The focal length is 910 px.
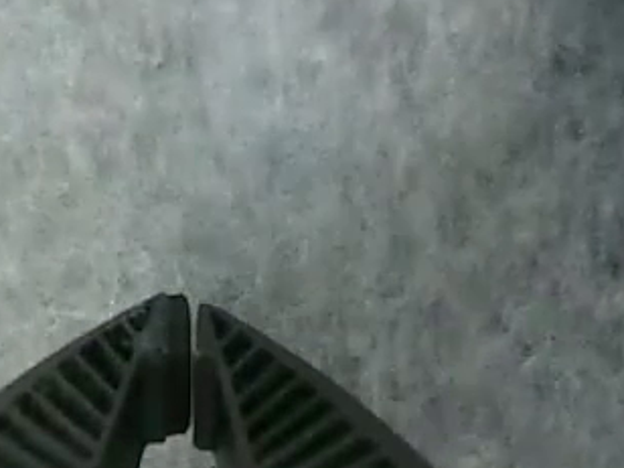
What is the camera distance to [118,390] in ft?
0.364

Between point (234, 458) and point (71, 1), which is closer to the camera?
point (234, 458)

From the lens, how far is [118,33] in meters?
0.145

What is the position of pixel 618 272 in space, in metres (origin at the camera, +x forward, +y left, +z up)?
(0.144, -0.047, -0.006)

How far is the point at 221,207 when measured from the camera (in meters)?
0.143

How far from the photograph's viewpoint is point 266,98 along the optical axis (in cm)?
14.5

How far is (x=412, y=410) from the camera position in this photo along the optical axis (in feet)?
0.465

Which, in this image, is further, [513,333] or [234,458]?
[513,333]

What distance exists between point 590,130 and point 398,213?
33 millimetres

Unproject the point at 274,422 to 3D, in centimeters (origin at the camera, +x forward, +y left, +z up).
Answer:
(10.8, 0.4, -2.2)

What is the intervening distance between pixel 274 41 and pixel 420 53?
23 millimetres

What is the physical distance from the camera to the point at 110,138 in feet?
0.472

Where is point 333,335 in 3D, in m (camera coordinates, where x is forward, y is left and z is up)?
(0.142, -0.003, -0.016)

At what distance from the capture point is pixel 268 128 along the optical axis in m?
0.145

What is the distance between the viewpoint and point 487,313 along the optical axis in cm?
14.3

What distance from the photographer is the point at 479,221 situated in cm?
14.4

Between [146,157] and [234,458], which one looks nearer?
[234,458]

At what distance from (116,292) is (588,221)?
74 mm

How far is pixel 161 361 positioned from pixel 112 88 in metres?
0.050

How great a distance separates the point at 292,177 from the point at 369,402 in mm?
37

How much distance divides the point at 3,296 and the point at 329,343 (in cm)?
5.1
